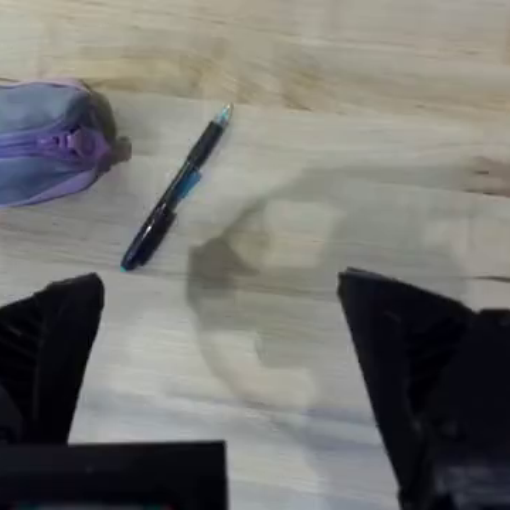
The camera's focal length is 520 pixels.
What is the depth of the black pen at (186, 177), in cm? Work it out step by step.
Real size ~ 14.3 cm
Edges: (129, 269), (232, 105)
Size in pixels = sqrt((232 - 129)**2 + (269 - 105)**2) = 194 px
Depth = focal length * real size / size in pixels = 520 * 14.3 / 194 = 38.3 cm
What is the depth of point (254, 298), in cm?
38.7
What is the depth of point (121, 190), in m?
0.393
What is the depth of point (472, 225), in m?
0.368
